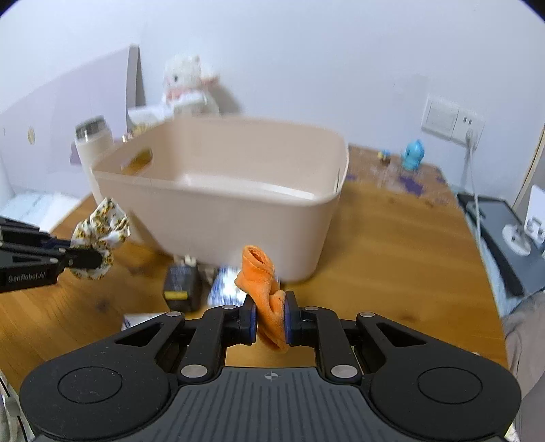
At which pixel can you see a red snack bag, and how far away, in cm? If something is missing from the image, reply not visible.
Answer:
not visible
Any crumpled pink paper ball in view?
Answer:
No.
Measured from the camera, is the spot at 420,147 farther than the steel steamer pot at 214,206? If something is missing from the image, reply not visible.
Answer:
not visible
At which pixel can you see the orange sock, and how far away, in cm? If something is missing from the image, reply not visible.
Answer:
262,275, 13.1 centimeters
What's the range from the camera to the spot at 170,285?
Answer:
~23.4 centimeters.
